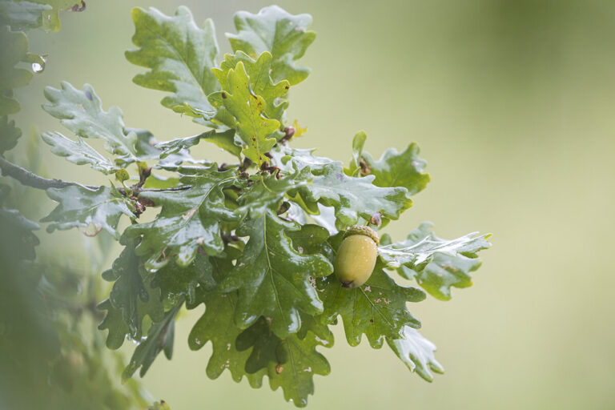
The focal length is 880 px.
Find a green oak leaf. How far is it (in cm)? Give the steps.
Position in the image: (341, 188)
Opposite edges: (272, 159), (400, 212)
Apparent span = sqrt((400 - 272)^2 + (212 - 159)^2) = 139 px
Actual span: about 6.0 cm
Distance from the camera = focal length * actual span / apparent span = 880 * 6.0 / 139 = 38.0 cm
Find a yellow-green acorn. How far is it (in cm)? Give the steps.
Position in the image: (356, 256)
Opposite edges: (347, 287), (366, 227)
Apparent span = sqrt((366 - 347)^2 + (287 - 227)^2) = 63 px
Actual span: about 2.7 cm
Distance from the camera = focal length * actual span / apparent span = 880 * 2.7 / 63 = 37.7 cm
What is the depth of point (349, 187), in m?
0.382
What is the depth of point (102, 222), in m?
0.350
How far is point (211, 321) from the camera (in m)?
0.419
